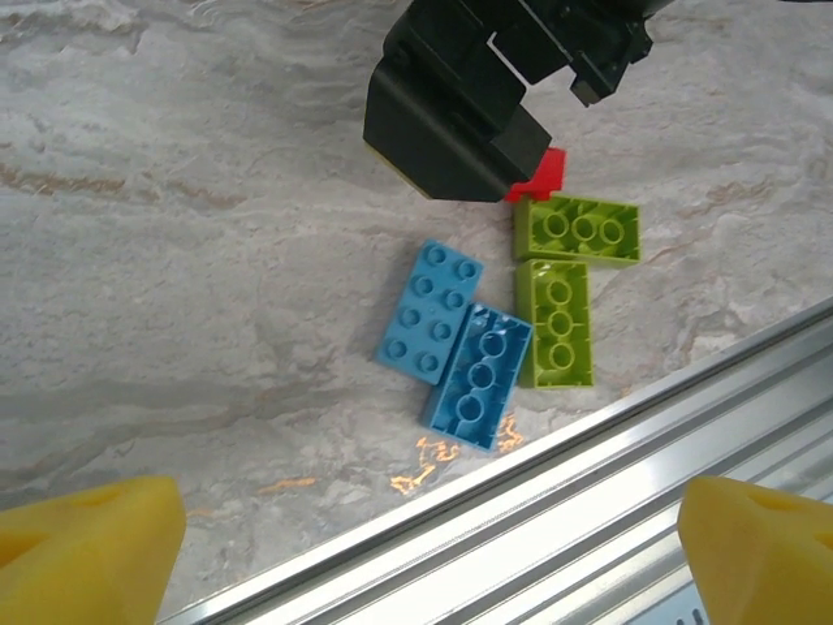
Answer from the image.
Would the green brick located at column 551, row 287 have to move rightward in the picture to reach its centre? no
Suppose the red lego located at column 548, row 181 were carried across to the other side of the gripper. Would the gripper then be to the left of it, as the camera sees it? no
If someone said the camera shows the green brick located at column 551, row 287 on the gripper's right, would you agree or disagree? agree
